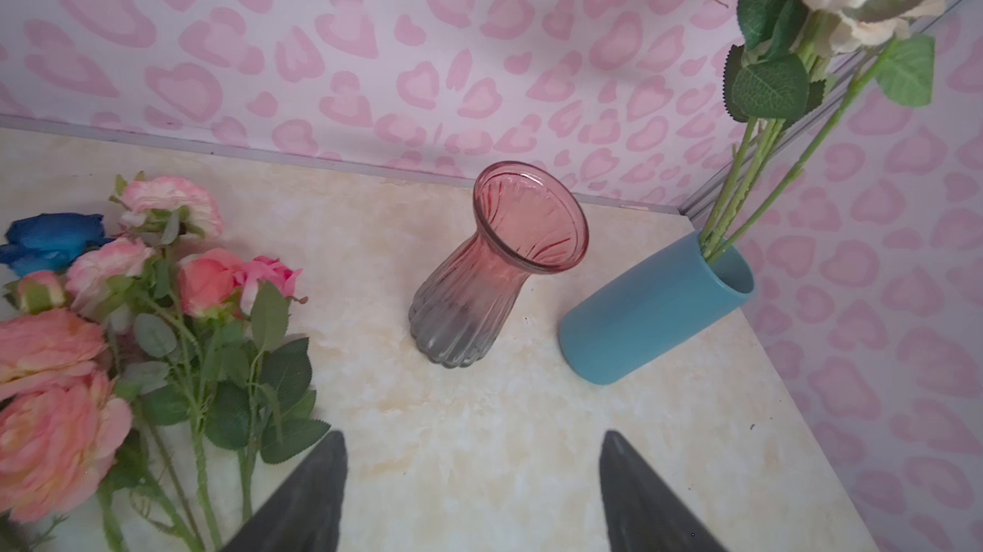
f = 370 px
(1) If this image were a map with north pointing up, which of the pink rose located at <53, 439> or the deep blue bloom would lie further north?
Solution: the deep blue bloom
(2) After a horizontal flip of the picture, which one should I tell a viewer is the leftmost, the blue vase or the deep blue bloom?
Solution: the blue vase
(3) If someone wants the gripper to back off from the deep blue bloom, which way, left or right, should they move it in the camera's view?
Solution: right
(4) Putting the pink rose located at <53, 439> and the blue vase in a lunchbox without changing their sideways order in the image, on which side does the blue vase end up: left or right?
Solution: right
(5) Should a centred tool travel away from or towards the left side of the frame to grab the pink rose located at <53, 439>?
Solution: towards
